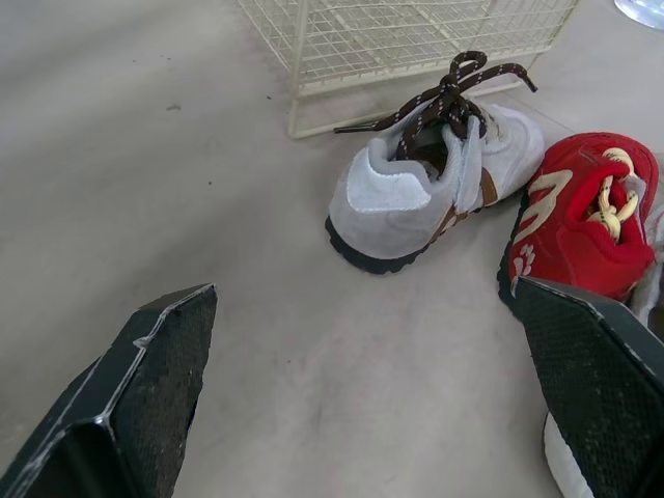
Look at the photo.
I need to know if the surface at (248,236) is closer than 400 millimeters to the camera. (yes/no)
yes
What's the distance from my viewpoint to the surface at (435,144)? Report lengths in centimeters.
That's 20 centimeters.
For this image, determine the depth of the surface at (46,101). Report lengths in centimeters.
Approximately 23 centimeters.
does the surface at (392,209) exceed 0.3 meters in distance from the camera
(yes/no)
no
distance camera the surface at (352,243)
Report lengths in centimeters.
It's about 21 centimeters away.
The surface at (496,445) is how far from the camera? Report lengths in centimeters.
The surface at (496,445) sits about 17 centimeters away.
